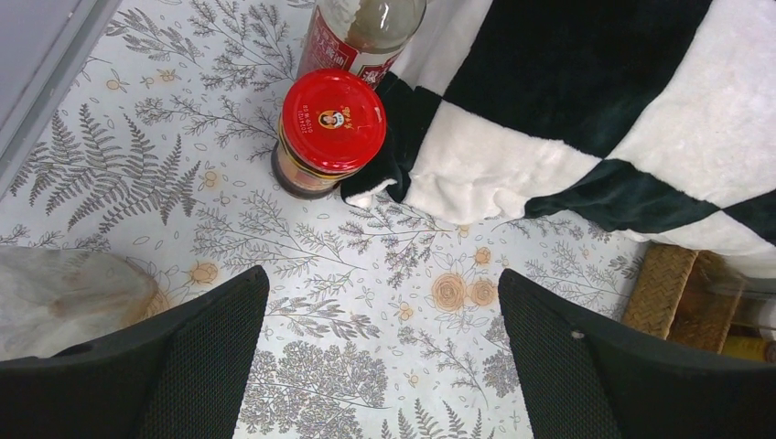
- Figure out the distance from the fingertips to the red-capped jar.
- Measured at the fingertips, my distance to the red-capped jar is 130 mm.
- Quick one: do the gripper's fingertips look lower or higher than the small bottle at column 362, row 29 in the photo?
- In the photo, the gripper's fingertips appear lower than the small bottle at column 362, row 29.
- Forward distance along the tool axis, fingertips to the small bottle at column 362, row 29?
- To be level with the small bottle at column 362, row 29, the gripper must still advance 148 mm.
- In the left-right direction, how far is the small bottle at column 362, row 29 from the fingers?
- Seen from the wrist camera, the small bottle at column 362, row 29 is offset from the fingertips by 14 mm left.
